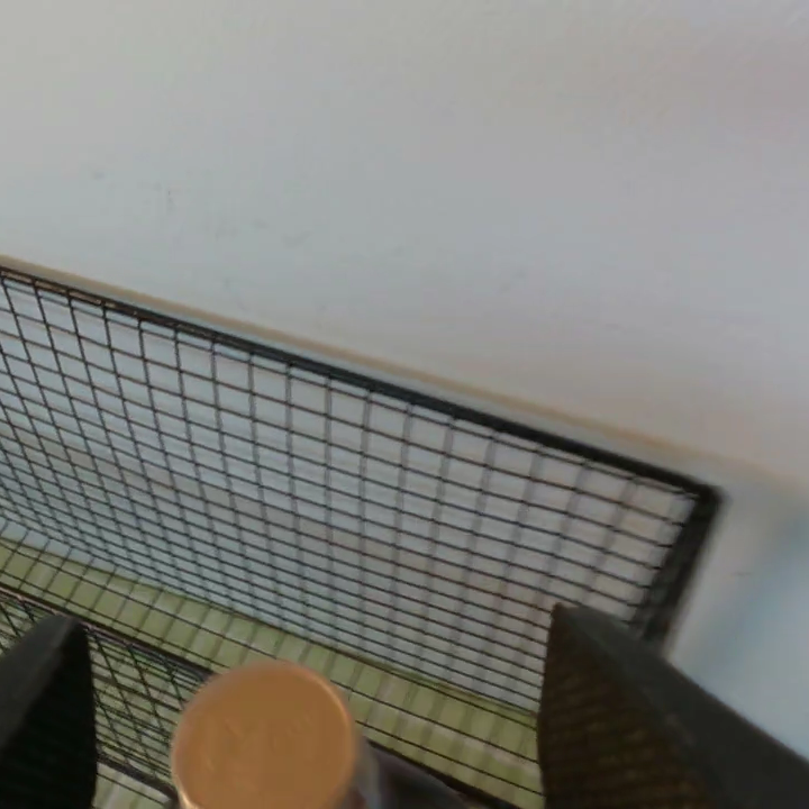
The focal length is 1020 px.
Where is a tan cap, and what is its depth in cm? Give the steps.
Position in the image: (265, 737)
Edges: (174, 734), (357, 734)
Span in pixels = 357 - 174 = 183 px
True span ≈ 3.3 cm
Distance = focal length * true span / span in pixels = 1020 * 3.3 / 183 = 18.4 cm
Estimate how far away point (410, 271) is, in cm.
28.0
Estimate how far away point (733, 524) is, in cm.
32.7
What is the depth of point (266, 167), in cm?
26.6
